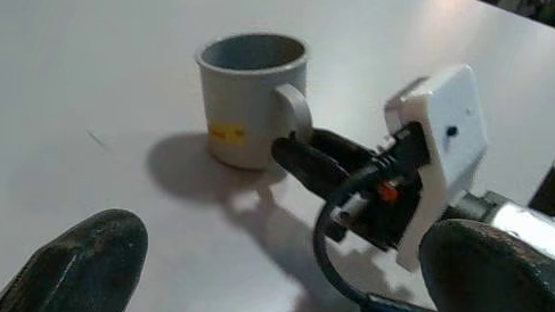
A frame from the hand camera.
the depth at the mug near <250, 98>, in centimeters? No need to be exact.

31 centimeters

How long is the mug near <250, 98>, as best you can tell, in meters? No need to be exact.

0.10 meters

